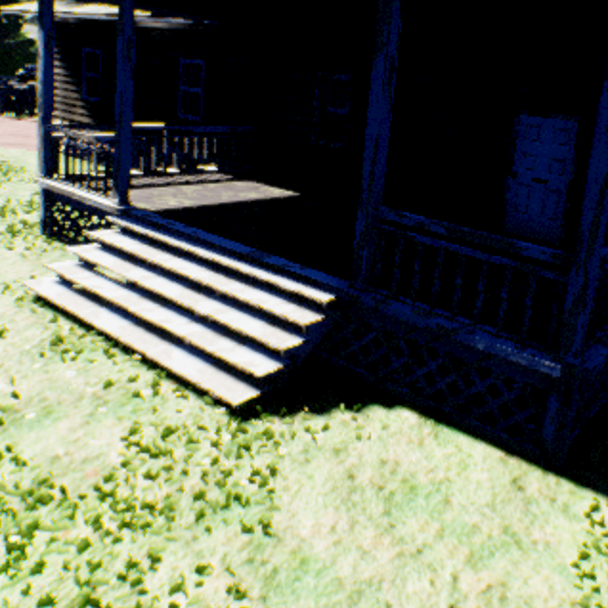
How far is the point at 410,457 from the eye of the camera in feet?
19.7

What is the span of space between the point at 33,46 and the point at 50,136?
252 ft

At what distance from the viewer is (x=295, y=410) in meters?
6.67

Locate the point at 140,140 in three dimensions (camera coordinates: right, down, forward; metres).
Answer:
(-4.68, -4.89, 18.27)

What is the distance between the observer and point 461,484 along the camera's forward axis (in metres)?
5.65

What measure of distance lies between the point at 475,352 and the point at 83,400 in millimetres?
3975

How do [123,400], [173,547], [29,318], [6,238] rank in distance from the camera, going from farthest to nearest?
[6,238]
[29,318]
[123,400]
[173,547]

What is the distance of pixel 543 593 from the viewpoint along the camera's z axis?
453 centimetres

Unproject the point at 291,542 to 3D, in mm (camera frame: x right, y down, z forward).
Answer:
(-40, 1722, 4974)

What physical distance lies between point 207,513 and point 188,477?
50 centimetres

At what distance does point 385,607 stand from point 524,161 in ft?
26.8

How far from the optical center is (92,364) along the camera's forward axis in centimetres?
747

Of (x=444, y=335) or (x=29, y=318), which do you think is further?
(x=29, y=318)

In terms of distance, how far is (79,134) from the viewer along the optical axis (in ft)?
35.3

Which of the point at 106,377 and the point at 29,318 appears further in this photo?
the point at 29,318

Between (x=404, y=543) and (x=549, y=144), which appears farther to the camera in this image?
(x=549, y=144)

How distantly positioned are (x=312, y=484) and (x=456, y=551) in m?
1.33

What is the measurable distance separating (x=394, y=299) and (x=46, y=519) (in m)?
3.67

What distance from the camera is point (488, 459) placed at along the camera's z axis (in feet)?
19.7

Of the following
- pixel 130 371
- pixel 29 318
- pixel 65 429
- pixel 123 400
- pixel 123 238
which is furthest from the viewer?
pixel 123 238

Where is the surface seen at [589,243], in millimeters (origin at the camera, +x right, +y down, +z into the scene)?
(2536, -528, 5092)

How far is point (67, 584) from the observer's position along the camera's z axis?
4.61 metres

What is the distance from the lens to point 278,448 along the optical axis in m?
6.01
